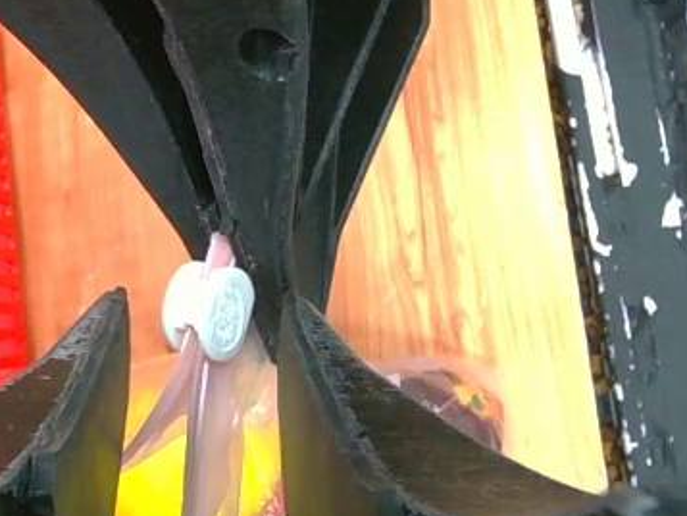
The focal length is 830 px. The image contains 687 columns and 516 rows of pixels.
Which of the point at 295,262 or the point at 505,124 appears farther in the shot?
the point at 505,124

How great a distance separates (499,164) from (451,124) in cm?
3.1

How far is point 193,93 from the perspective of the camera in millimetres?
118

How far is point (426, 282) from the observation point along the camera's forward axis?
427mm

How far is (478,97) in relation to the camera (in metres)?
0.429

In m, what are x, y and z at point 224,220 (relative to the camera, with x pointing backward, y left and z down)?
(-0.137, 0.020, -0.006)

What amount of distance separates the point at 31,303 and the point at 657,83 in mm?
342

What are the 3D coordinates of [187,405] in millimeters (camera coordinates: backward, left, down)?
(-142, 27, 25)

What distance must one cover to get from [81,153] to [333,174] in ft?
1.081

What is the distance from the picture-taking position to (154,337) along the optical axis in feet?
1.440

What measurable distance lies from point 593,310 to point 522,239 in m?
0.049

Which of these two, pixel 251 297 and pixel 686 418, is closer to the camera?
pixel 251 297

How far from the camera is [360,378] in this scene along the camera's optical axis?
106mm

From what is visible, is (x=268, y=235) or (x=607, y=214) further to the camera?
(x=607, y=214)

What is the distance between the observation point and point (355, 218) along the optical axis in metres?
0.433

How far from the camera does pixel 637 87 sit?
420 mm

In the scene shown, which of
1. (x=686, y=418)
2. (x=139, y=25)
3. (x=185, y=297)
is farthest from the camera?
(x=686, y=418)

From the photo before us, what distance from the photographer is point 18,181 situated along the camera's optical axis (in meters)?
0.456

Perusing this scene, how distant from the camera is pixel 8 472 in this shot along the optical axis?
0.230ft

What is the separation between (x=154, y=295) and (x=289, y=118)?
33.9 centimetres

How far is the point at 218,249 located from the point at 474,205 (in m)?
0.300

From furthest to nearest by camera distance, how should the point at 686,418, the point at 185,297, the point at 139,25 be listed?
the point at 686,418 > the point at 185,297 > the point at 139,25

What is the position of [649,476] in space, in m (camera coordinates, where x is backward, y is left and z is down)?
(-0.411, -0.137, 0.099)
